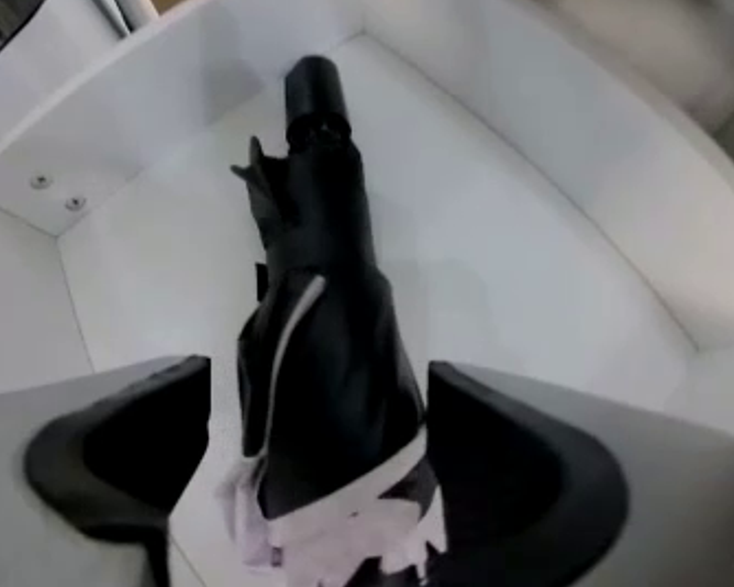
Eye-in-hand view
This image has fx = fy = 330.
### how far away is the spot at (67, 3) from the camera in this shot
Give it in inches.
10.6

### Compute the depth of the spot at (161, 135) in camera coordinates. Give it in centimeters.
17.3

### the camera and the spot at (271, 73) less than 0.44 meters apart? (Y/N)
Y.

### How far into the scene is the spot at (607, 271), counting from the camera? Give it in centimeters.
18.7

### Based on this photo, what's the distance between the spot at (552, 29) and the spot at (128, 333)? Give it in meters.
0.276

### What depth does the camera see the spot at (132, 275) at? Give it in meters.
0.176

